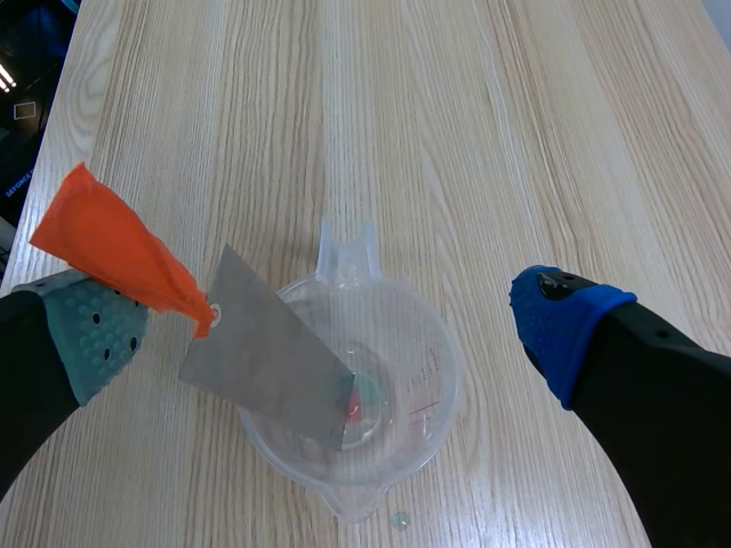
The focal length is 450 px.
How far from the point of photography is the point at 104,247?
0.087 metres

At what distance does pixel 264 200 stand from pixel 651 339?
0.918 ft

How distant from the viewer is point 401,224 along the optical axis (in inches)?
12.59

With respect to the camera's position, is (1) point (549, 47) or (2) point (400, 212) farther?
(1) point (549, 47)

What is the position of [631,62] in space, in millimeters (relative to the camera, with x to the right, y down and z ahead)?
(241, -196, 412)

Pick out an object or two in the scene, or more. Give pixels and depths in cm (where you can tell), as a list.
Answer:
- metal strip [268,365]
- clear beaker [434,377]
- tabletop [457,137]: 35.7 cm

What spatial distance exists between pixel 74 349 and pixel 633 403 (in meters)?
0.105

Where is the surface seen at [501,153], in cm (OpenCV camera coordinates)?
(10.3, -9.4, 35.4)

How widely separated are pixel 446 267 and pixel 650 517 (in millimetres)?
238

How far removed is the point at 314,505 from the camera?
0.794 feet

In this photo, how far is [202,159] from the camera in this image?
1.073ft

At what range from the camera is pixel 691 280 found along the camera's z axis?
0.322 metres

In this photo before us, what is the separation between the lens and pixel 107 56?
358 millimetres

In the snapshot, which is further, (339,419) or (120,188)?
(120,188)

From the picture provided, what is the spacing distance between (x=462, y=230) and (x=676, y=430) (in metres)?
0.260

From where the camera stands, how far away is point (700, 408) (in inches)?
2.52

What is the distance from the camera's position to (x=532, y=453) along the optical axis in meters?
0.264

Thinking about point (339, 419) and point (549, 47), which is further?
point (549, 47)
